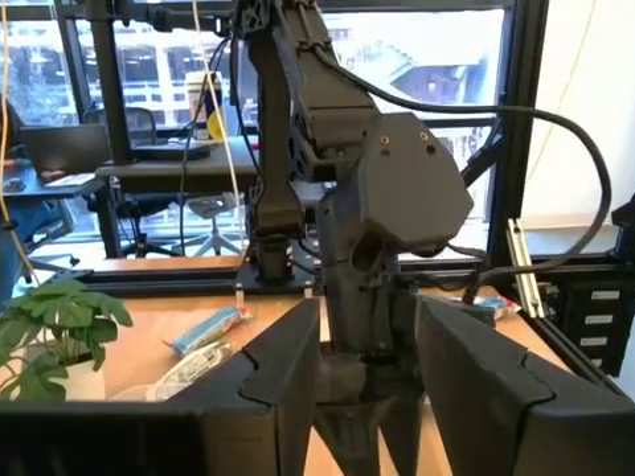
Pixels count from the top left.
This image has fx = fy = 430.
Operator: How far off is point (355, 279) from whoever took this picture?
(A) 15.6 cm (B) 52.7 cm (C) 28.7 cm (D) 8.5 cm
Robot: C
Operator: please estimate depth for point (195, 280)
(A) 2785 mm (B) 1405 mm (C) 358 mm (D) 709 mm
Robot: D
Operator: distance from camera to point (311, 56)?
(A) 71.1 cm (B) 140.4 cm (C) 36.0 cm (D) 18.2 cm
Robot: C
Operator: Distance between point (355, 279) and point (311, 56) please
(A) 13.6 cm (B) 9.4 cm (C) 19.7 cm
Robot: C
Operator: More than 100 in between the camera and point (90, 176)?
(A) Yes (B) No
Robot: B
